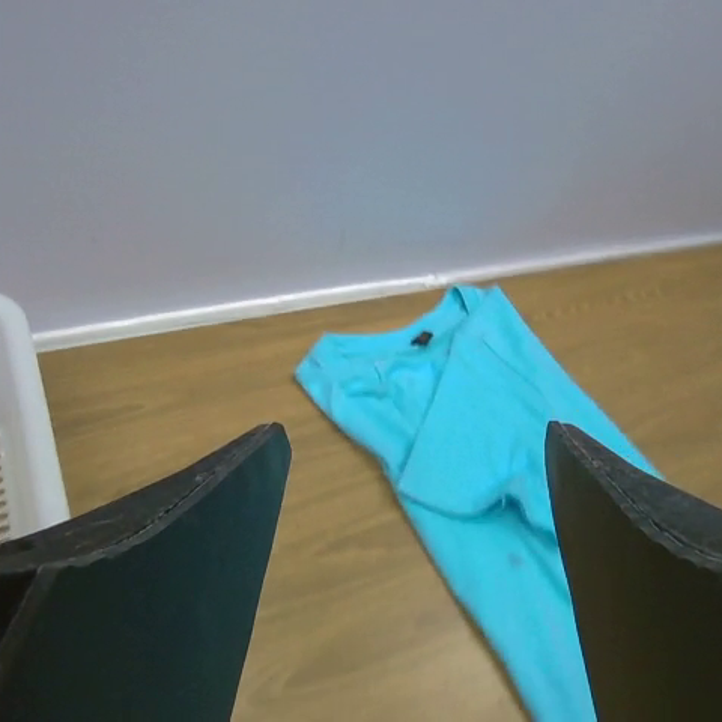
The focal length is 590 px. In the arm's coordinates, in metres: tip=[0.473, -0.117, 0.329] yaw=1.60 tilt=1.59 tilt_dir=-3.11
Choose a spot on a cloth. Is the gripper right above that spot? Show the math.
Cloth: at (453, 406)
Spot straight below the gripper: (320, 692)
Error right in the image ≈ 0.089 m
Error up in the image ≈ 0.232 m
Image right, in the arm's axes = (cos(yaw), sin(yaw)) = (cos(1.60), sin(1.60)) = (-0.029, 1.000)
Image up, in the arm's axes = (-sin(yaw), cos(yaw)) = (-1.000, -0.029)
Move = error right × image right + error up × image up = 0.089 × (-0.029, 1.000) + 0.232 × (-1.000, -0.029) = (-0.235, 0.082) m
Target = tip + move = (0.473, -0.117) + (-0.235, 0.082) = (0.238, -0.035) m
Distance to move = √((-0.235)² + 0.082²) = 0.249 m
Lined up (within 0.02 m)? 0.249 ≥ 0.02, so no
